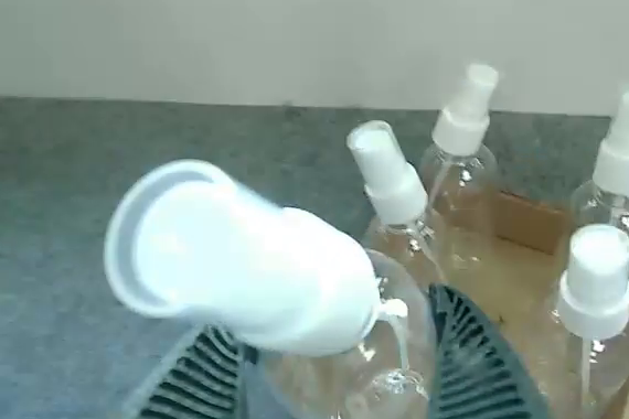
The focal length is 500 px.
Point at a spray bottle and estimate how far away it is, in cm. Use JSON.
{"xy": [457, 169], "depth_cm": 24.3}
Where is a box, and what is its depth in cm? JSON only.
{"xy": [531, 229], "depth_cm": 29.9}
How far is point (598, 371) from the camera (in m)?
0.183
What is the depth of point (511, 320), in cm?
28.3
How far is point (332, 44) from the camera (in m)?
0.390
